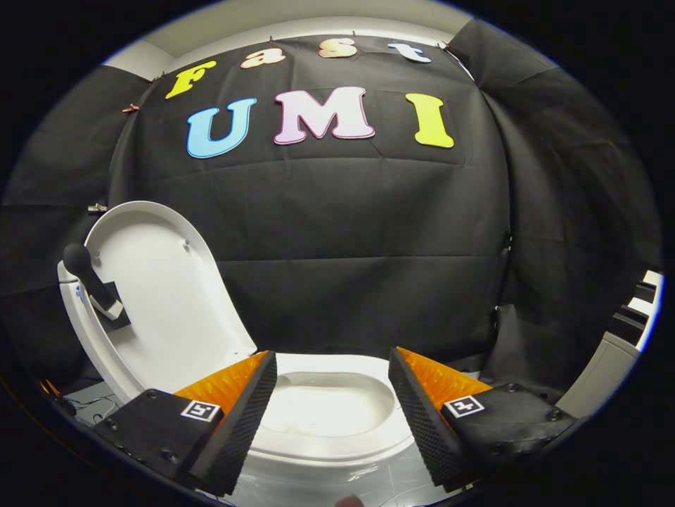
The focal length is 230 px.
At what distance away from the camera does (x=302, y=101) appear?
71.4cm

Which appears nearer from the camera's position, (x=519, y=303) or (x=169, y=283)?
(x=169, y=283)

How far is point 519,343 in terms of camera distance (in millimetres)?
675

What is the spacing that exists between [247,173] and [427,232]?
26.67 inches

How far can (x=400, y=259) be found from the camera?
76.6 centimetres

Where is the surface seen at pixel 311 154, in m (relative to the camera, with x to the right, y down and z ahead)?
(-0.088, -0.397, 0.736)

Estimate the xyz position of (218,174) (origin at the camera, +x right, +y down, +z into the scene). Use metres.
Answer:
(-0.443, -0.346, 0.736)

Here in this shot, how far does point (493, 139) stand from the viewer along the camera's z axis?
71.2cm

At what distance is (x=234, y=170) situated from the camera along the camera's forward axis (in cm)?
73.7

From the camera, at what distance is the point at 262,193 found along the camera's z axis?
74.5 cm

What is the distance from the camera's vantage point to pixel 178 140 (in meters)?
0.717

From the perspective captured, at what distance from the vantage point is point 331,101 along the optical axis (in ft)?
2.335

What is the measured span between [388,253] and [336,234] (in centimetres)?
18.9

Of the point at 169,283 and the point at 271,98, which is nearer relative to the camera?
the point at 169,283

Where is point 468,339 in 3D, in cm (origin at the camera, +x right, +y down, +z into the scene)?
(56.4, 41.4, 80.6)

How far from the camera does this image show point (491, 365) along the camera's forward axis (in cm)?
75.1

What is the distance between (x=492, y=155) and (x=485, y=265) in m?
0.530

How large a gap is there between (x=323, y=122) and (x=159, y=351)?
0.909 metres

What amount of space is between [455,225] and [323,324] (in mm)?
630

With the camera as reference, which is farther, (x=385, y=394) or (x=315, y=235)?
(x=315, y=235)

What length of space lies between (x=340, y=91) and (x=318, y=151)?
1.128 ft
